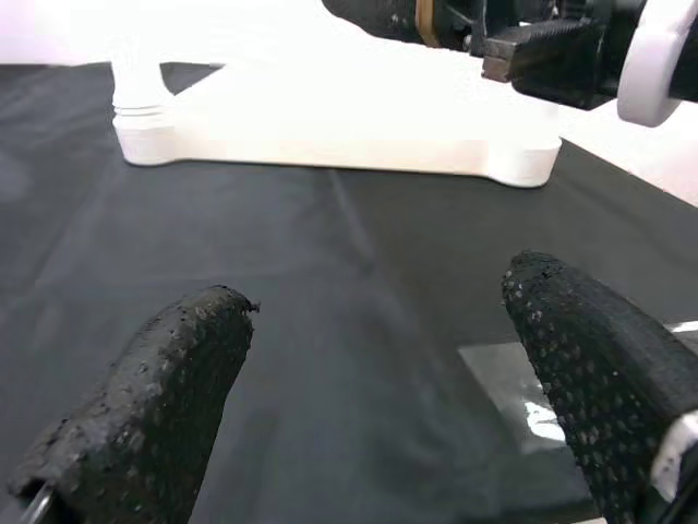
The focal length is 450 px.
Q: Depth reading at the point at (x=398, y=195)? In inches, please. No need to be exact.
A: 13
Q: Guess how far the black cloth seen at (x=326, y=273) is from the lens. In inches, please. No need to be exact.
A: 10
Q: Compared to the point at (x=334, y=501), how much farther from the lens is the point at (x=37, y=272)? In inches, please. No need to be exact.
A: 3
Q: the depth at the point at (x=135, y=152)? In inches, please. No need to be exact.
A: 14
